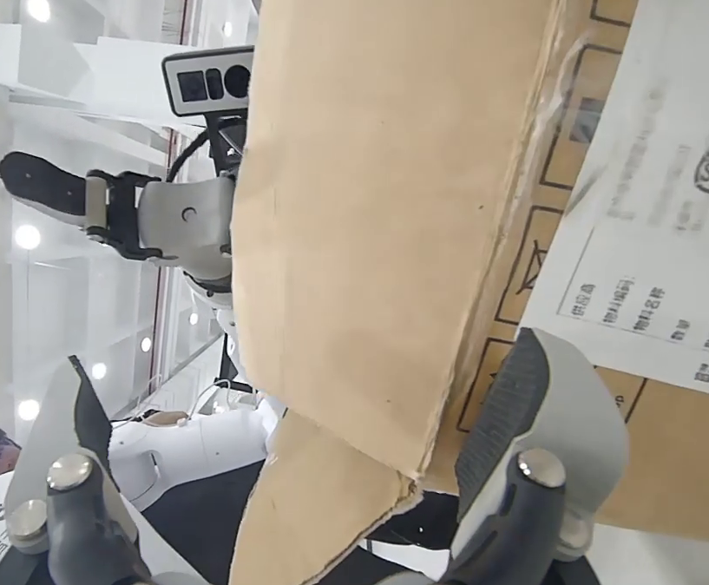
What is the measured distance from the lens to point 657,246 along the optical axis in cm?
11.6

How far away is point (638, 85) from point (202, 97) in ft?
0.772

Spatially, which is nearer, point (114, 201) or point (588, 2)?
point (588, 2)

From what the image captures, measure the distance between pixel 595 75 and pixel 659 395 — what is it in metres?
0.087

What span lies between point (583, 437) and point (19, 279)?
5.211 meters

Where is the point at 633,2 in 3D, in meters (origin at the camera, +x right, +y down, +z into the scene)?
(0.067, -0.069, 0.103)

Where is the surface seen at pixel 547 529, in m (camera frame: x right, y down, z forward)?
(0.032, 0.040, 0.071)

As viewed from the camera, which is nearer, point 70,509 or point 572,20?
point 70,509

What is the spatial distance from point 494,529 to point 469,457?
27 millimetres

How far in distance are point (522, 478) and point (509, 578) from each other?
1.6cm

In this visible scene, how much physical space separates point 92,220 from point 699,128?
0.244 m

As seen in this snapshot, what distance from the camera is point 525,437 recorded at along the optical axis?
0.267ft

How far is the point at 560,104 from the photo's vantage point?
0.357 feet

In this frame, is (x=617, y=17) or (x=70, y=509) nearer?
(x=70, y=509)

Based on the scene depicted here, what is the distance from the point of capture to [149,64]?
3.711 meters

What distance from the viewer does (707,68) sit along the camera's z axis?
0.105m

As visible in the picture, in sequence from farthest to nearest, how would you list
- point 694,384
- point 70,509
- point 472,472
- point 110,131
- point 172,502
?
1. point 110,131
2. point 172,502
3. point 694,384
4. point 472,472
5. point 70,509

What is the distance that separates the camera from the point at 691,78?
106 mm

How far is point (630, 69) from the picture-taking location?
107mm

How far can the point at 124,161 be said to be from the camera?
5.127 m

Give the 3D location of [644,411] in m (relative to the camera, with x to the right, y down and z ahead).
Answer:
(0.082, 0.034, 0.123)

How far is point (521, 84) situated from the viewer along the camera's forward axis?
107 millimetres

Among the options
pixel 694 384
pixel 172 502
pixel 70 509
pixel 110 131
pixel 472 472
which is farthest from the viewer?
pixel 110 131
